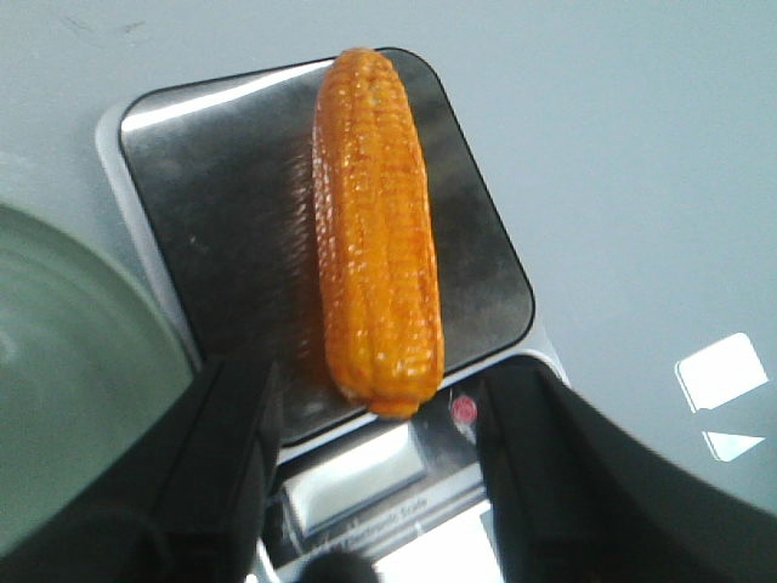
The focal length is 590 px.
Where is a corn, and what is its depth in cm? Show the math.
Location: (373, 224)
Edges: (359, 49), (390, 416)
Span in the image = sqrt((390 - 359)^2 + (416 - 49)^2) = 368 px
Actual span: about 13.1 cm
Depth = focal length * actual span / span in the image = 590 * 13.1 / 368 = 21.0 cm
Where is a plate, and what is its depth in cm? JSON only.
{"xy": [92, 363], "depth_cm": 21.8}
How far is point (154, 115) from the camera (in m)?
0.219
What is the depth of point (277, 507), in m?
0.213
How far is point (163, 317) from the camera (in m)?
0.210
